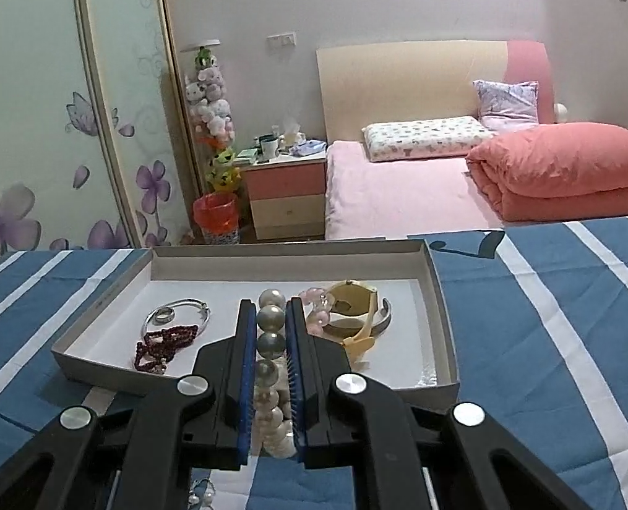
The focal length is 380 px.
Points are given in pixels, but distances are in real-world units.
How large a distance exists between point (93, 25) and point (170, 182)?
3.293ft

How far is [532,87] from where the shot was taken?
73.22 inches

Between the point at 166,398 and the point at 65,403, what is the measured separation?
0.914 feet

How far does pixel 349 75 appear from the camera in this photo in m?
1.997

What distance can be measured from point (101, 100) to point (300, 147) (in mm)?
1092

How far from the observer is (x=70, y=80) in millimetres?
1172

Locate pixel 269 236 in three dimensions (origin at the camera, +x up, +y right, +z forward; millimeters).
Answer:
(106, -255, 2189)

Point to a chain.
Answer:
[204,501]

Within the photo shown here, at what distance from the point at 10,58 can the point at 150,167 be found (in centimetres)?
100.6

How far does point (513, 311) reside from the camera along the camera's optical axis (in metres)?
0.319

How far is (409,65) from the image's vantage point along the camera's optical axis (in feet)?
6.379

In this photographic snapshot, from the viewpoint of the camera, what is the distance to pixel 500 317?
1.037 feet

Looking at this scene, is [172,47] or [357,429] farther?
[172,47]

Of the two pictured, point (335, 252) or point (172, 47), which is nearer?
point (335, 252)

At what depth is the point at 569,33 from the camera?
1.772 metres

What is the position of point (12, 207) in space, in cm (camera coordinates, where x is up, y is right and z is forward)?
(12.7, -94.6, 92.2)

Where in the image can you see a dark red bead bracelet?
[164,346]

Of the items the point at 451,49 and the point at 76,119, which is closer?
the point at 76,119

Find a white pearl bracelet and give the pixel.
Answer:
[272, 371]

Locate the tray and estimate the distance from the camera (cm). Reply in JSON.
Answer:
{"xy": [442, 309], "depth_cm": 29.4}

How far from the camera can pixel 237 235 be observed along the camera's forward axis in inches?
84.60
